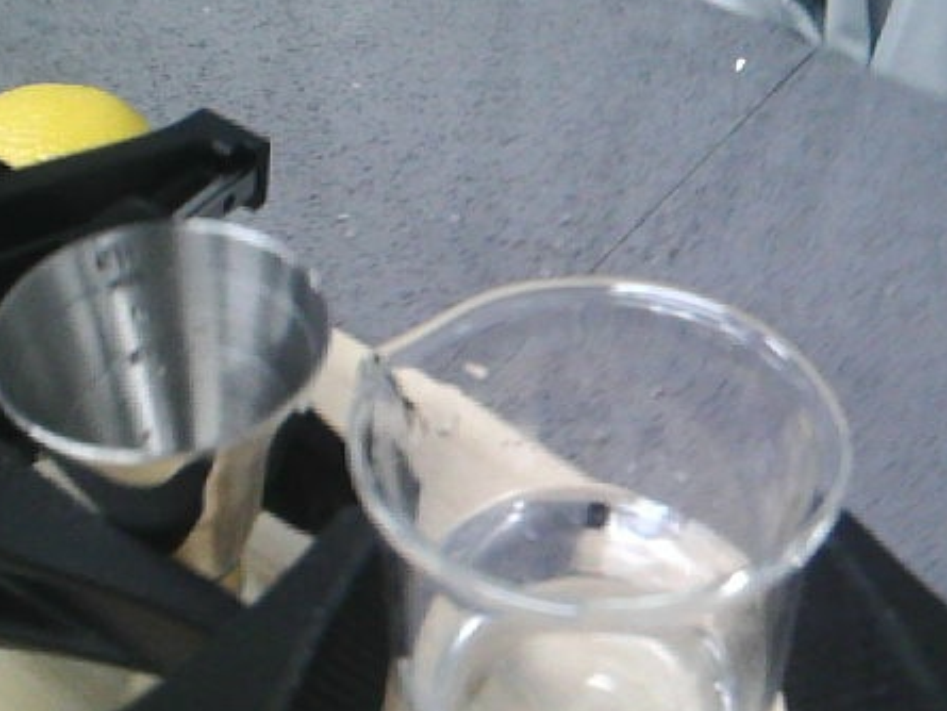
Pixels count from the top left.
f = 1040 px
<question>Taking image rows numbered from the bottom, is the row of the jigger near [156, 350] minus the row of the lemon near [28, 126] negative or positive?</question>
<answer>Negative</answer>
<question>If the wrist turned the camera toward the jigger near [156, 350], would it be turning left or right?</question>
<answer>Left</answer>
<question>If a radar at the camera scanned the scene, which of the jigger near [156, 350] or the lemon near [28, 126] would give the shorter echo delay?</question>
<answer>The jigger</answer>
